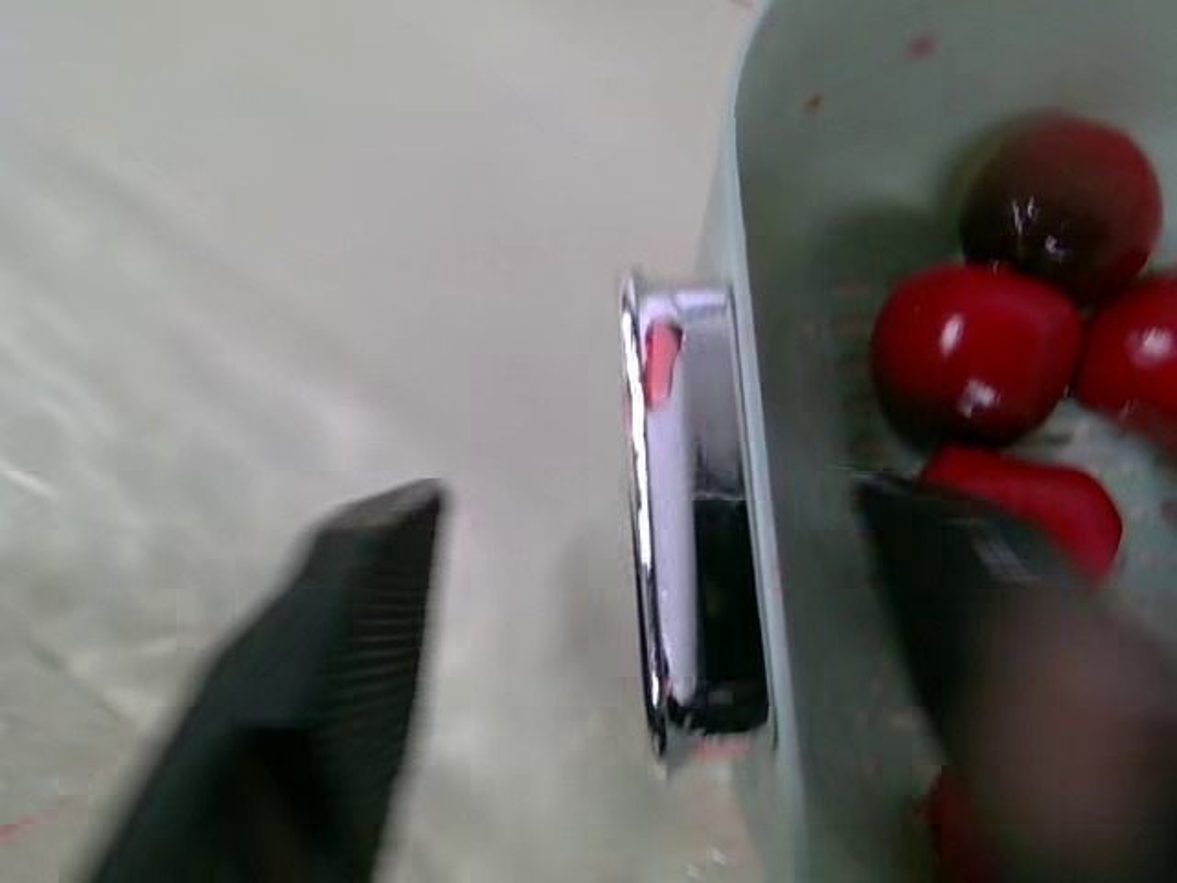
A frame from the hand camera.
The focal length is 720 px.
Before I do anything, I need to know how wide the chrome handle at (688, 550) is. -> 1.2 cm
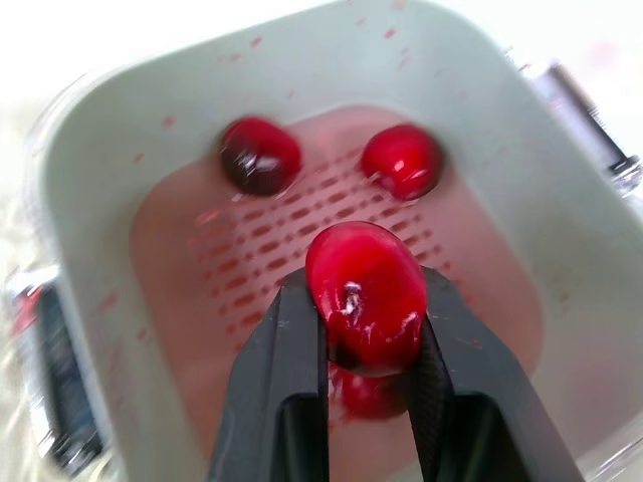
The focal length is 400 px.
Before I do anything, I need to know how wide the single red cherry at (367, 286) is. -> 2.0 cm
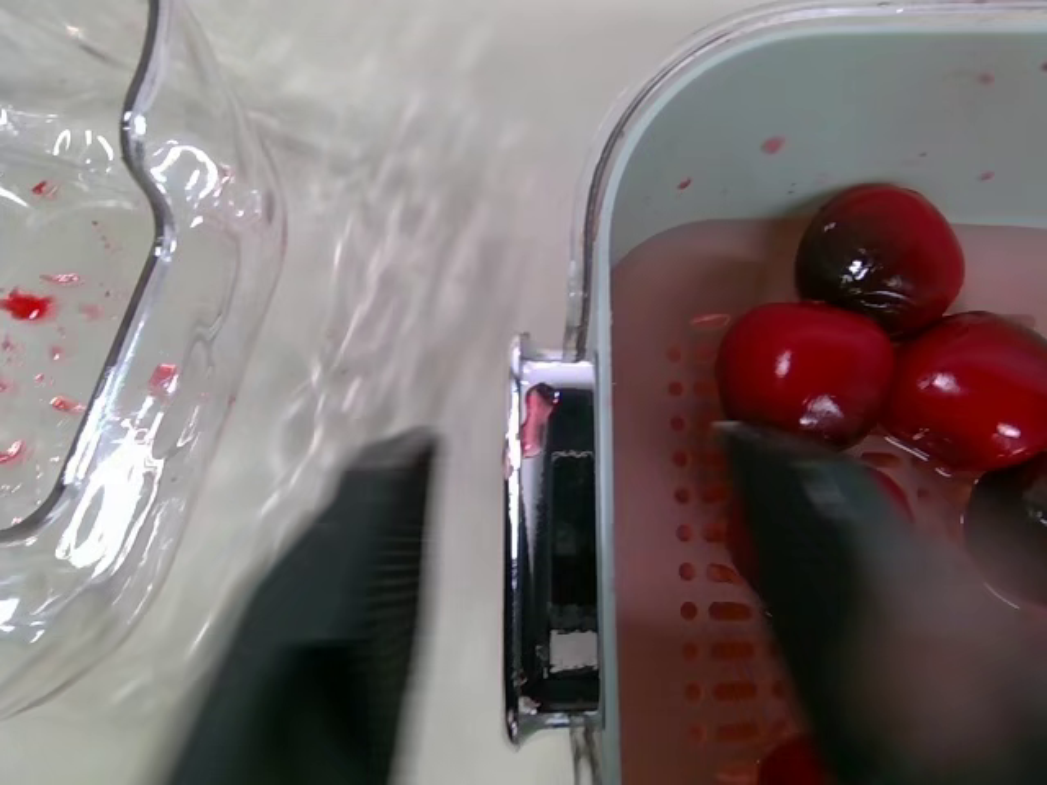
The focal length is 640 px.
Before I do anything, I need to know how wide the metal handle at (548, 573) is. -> 1.2 cm
